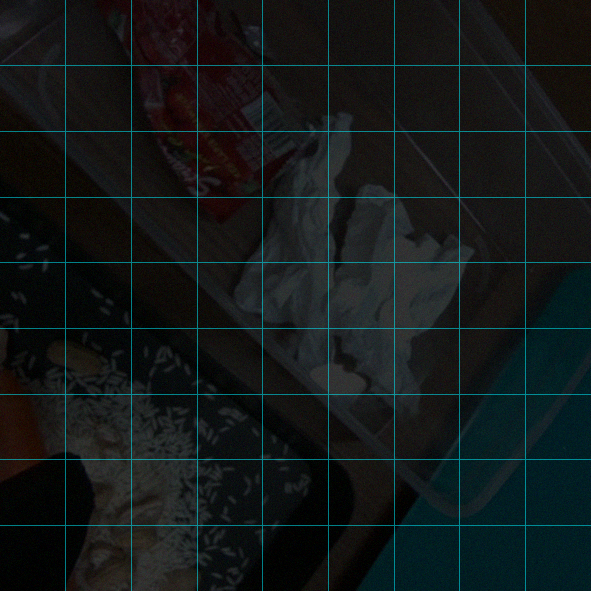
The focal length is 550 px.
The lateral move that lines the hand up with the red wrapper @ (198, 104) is 7.8 cm left.
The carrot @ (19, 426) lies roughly 21.4 cm from the fingertips.
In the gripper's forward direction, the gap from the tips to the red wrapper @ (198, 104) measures 22.4 cm.
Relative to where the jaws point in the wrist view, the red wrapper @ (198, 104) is 3.5 cm up.
